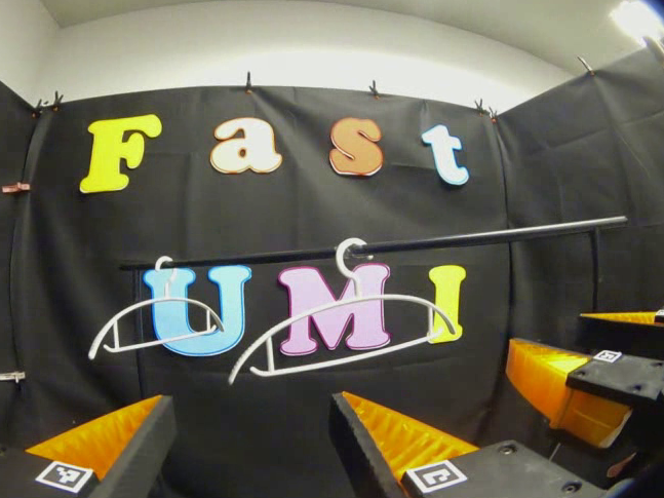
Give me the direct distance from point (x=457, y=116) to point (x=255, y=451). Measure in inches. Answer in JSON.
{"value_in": 62.0}
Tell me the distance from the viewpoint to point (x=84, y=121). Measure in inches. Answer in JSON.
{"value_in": 33.3}
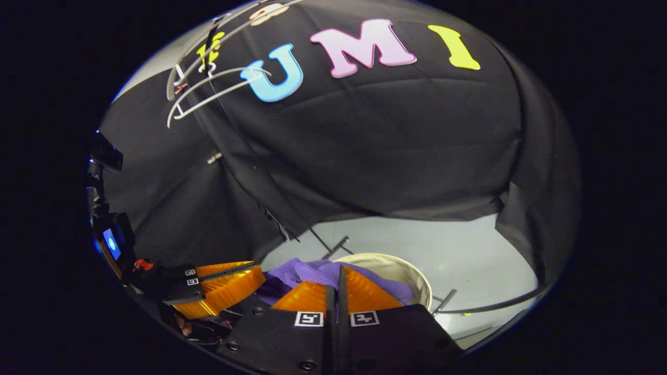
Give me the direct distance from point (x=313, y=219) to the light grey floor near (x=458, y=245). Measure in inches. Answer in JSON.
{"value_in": 41.0}
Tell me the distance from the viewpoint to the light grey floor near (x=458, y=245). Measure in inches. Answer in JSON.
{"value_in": 31.0}
